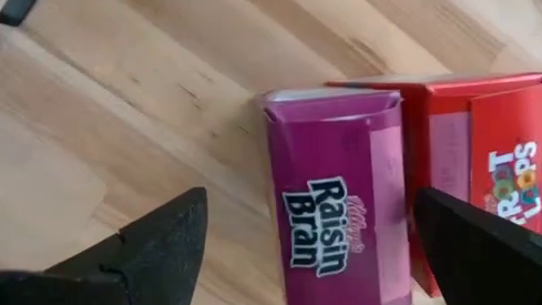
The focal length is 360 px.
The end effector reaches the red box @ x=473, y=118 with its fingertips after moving 1.9 inches to the right, 0.9 inches up and 0.3 inches forward.
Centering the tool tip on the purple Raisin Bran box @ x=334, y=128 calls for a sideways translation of 0.1 inches to the right.
